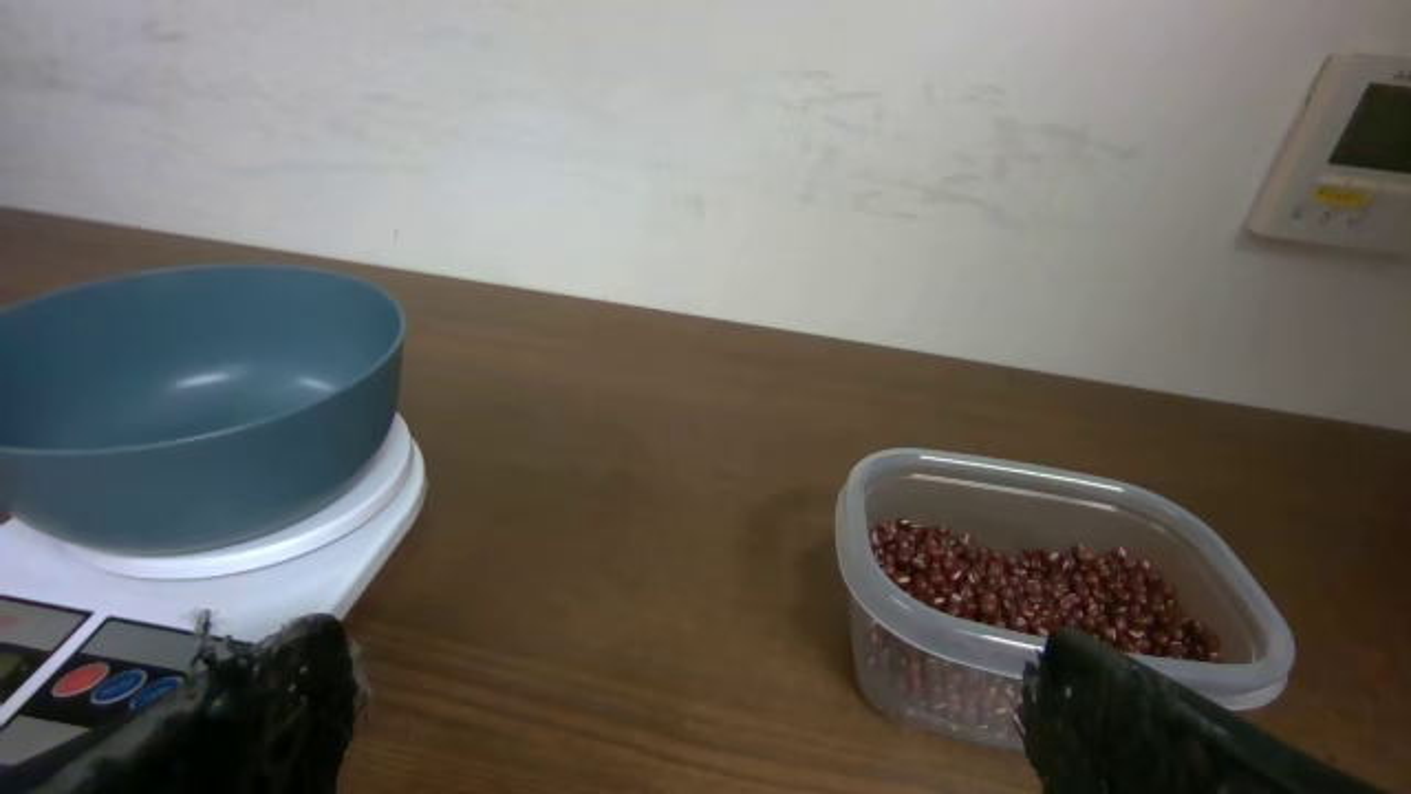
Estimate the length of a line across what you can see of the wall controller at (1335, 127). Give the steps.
True span ≈ 12.8 cm
Opposite edges: (1329, 243), (1339, 56)
Span in the image = √((1339 - 1329)² + (243 - 56)²) = 187 px
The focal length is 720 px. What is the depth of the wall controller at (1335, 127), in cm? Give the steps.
Distance from the camera = focal length × true span / span in the image = 720 × 12.8 / 187 = 49.3 cm
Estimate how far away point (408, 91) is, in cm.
57.7
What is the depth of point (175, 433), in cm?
34.1
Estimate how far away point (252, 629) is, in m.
0.269
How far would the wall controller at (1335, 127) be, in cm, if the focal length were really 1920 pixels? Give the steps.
Distance from the camera = focal length × true span / span in the image = 1920 × 12.8 / 187 = 131.4 cm
